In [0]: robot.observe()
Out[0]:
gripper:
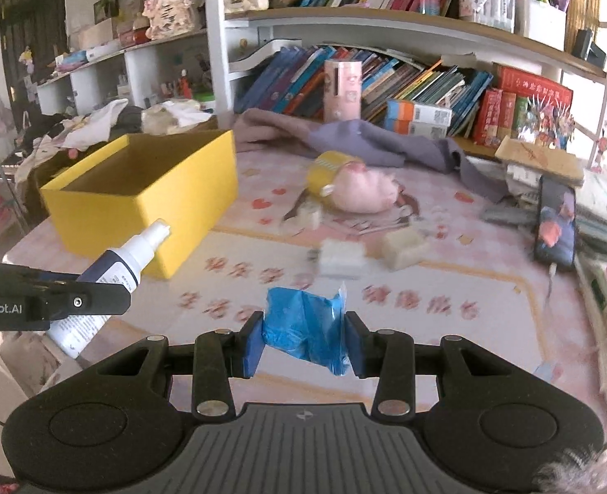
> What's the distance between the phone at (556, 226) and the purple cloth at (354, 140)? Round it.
About 41cm
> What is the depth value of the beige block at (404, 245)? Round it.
About 36cm
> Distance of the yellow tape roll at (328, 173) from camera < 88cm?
Yes
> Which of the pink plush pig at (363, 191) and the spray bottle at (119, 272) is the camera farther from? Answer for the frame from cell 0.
The pink plush pig
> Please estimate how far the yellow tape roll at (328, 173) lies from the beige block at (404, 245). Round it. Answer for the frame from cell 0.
About 15cm
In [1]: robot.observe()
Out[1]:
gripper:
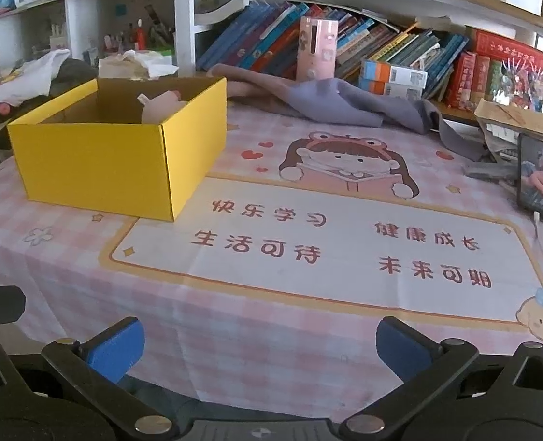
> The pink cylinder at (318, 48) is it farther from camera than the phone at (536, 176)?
Yes
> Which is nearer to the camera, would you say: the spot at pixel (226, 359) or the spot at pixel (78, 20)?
The spot at pixel (226, 359)
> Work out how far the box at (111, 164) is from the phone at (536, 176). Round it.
About 63cm
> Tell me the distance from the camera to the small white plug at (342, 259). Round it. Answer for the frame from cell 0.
About 34cm
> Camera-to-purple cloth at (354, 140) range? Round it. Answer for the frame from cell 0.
About 58cm
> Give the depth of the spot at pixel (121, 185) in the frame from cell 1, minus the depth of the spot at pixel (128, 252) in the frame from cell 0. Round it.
20cm
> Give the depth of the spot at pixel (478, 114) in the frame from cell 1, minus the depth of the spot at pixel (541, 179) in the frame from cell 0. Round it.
19cm
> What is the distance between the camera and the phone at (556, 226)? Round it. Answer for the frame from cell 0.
About 35cm
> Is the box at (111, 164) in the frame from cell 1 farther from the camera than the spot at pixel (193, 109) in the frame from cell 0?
No
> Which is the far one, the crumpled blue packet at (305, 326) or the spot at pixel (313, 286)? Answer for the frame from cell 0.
The spot at pixel (313, 286)
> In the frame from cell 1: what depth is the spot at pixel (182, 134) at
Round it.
About 39cm
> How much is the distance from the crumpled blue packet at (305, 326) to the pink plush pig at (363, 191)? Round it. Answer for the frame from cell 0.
About 32cm
